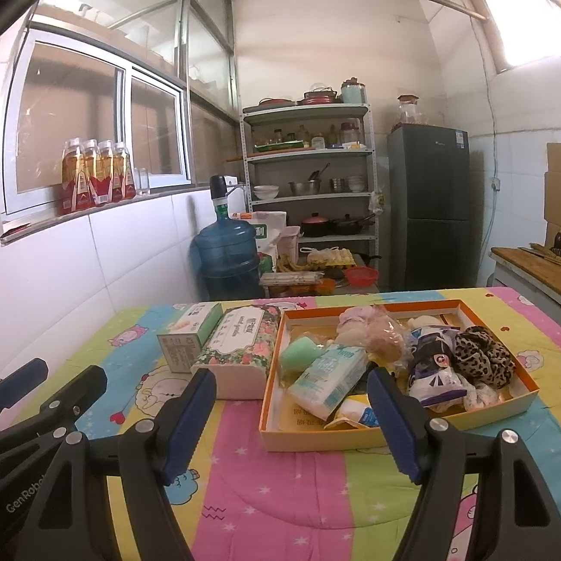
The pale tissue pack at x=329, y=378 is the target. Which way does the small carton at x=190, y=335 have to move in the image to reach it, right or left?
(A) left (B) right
B
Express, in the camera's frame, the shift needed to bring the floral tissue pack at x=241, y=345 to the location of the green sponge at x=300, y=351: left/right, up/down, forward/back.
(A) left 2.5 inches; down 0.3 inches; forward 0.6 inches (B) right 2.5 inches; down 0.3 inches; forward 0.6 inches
B
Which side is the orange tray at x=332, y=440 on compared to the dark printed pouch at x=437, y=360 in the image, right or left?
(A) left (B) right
A
